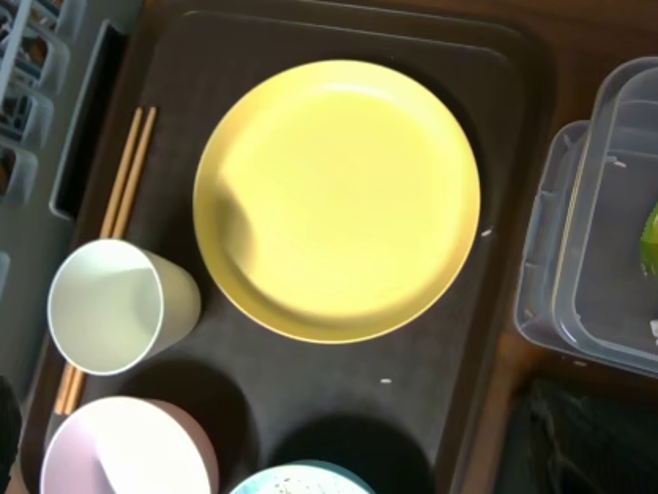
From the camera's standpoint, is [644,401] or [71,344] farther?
[644,401]

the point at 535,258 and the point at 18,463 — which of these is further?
the point at 18,463

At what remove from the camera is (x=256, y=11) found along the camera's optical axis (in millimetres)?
371

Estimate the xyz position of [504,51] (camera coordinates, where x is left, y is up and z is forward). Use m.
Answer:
(-0.112, 0.127, 0.345)

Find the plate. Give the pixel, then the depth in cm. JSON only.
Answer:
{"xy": [338, 201], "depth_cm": 35.0}

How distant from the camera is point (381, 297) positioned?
34.0 centimetres

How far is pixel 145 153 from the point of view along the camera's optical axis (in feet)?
1.222

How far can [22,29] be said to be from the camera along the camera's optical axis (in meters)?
0.290

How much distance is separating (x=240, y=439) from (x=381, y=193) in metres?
0.192

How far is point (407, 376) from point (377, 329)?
0.039 m

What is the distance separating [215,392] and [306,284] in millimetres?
99

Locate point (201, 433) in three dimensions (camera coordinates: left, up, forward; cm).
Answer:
(8.4, -12.3, 33.1)

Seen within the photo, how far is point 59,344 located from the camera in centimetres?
28.3

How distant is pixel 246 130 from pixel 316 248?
97 mm

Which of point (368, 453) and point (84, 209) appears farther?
point (84, 209)

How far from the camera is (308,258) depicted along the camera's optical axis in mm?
349

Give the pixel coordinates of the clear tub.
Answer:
(584, 272)

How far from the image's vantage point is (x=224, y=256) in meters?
0.352

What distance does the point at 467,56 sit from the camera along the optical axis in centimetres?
34.8
